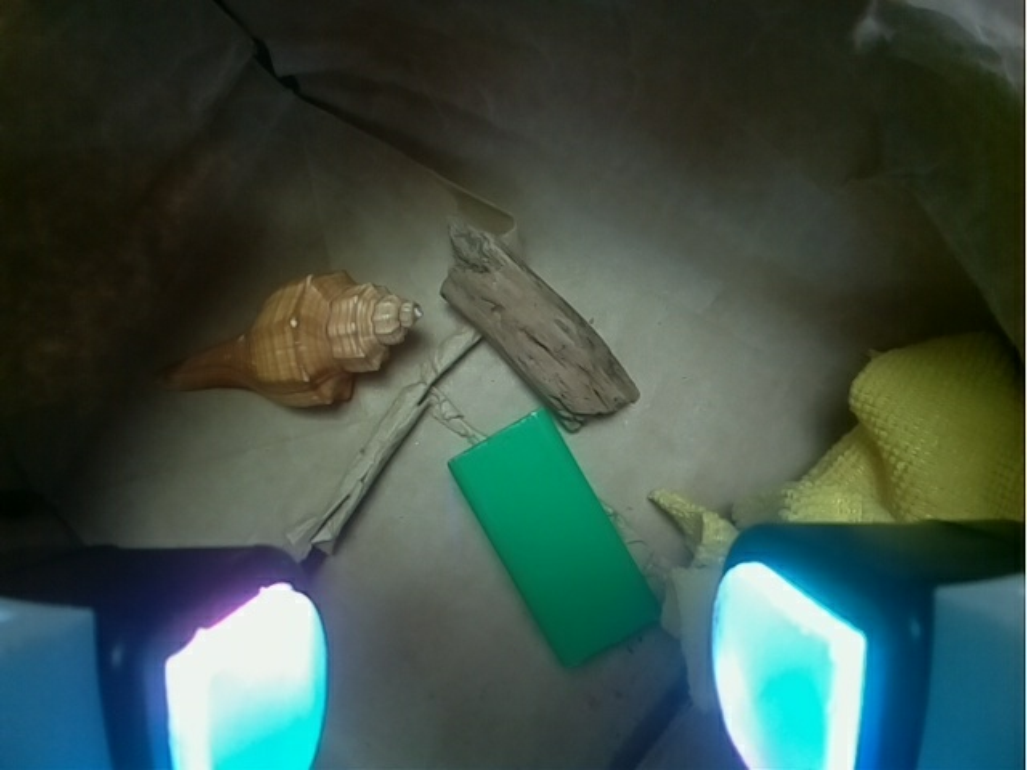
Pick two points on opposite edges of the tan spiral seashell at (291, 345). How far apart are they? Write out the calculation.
Physical size: about 2.9 cm
Edges: (263, 306), (333, 402)
Size in the image = sqrt((333 - 263)^2 + (402 - 306)^2) = 119 px
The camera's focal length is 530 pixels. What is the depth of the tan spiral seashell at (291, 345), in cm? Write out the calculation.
Distance from the camera = focal length * physical size / size in the image = 530 * 2.9 / 119 = 12.9 cm
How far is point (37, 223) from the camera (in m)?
0.123
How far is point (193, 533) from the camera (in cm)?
14.9
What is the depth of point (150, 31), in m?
0.111
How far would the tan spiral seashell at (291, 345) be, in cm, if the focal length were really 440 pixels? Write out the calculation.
Distance from the camera = focal length * physical size / size in the image = 440 * 2.9 / 119 = 10.7 cm
